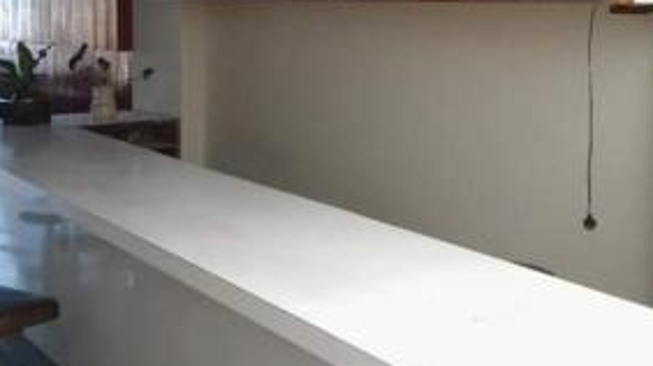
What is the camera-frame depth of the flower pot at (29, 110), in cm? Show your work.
Edges: (4, 113), (50, 113)
Real size parallel to the image plane ~ 21.0 cm
Size in the image = 50 - 4 = 46 px
Focal length ~ 970 px
Depth = focal length * real size / size in the image = 970 * 21.0 / 46 = 442.8 cm
